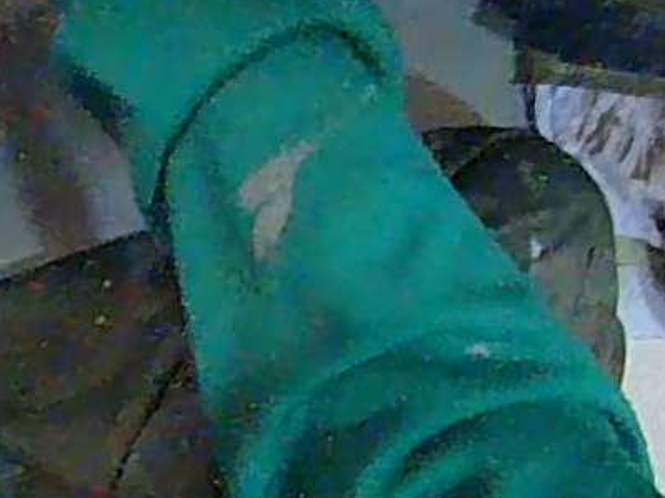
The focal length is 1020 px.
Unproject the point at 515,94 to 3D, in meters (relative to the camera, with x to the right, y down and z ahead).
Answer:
(0.100, -0.084, 0.560)

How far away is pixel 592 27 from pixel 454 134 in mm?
141

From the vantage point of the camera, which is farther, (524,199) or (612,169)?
(612,169)

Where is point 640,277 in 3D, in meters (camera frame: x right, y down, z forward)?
(0.170, 0.016, 0.554)

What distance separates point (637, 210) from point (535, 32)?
4.38 inches

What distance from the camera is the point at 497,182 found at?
1.434 feet

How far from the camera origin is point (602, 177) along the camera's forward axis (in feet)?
1.801

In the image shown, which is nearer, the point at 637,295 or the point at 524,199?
the point at 524,199

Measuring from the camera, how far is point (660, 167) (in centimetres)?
54.6

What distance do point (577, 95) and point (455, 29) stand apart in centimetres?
7.6

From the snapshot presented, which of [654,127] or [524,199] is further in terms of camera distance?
[654,127]

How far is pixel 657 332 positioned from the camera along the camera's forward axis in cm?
55.5

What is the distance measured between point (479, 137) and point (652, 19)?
0.154 m

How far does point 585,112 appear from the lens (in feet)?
1.798

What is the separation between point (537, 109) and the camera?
554 millimetres

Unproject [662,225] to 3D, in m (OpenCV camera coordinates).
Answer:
(0.178, -0.012, 0.545)

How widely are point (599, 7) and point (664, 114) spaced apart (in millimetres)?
67

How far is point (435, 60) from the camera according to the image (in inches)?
22.44

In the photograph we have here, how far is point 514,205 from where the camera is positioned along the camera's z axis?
429 millimetres

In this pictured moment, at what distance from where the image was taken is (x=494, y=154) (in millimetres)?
447

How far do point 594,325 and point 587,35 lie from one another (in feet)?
0.604
